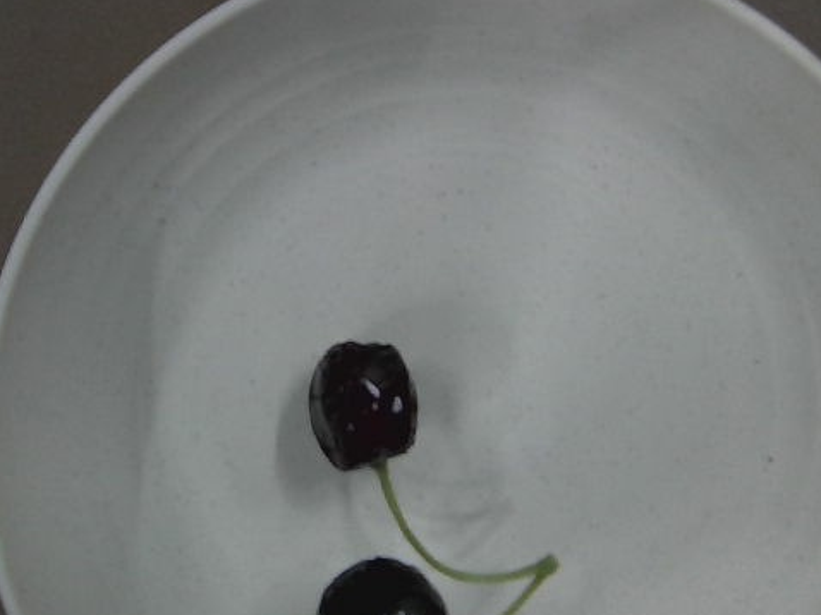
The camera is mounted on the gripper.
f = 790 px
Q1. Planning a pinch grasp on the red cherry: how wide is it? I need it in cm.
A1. 2.2 cm

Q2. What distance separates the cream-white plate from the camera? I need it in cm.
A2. 15.9 cm

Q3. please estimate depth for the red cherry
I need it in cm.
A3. 15.9 cm

